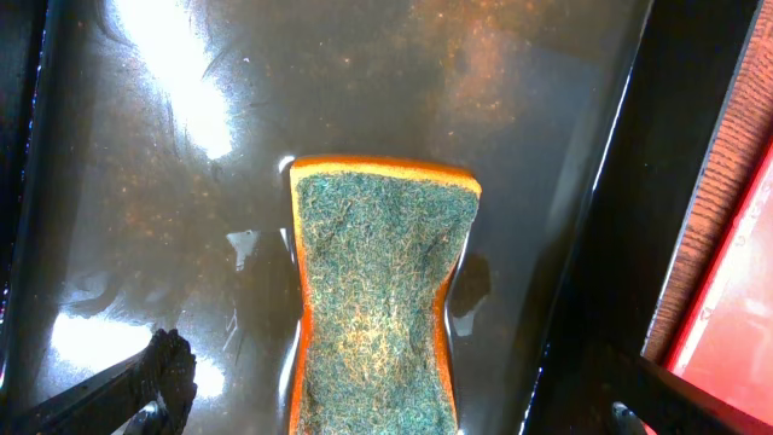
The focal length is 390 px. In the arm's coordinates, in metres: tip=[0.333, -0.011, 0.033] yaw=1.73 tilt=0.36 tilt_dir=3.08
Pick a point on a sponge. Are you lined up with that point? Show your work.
Sponge: at (384, 210)
Going straight down, the gripper lands at: (381, 325)
Offset right in the picture ≈ 0.000 m
Offset up in the picture ≈ 0.034 m
Picture right, in the arm's axes = (cos(yaw), sin(yaw)) = (cos(1.73), sin(1.73)) = (-0.159, 0.987)
Picture up, in the arm's axes = (-sin(yaw), cos(yaw)) = (-0.987, -0.159)
Move = offset right * picture right + offset up * picture up = 0.000 * (-0.159, 0.987) + 0.034 * (-0.987, -0.159) = (-0.034, -0.005) m
Goal = tip + move = (0.333, -0.011) + (-0.034, -0.005) = (0.299, -0.016) m
Length of the move = sqrt((-0.034)^2 + (-0.005)^2) = 0.034 m
Lined up (within 0.02 m)? 0.034 >= 0.02, so no
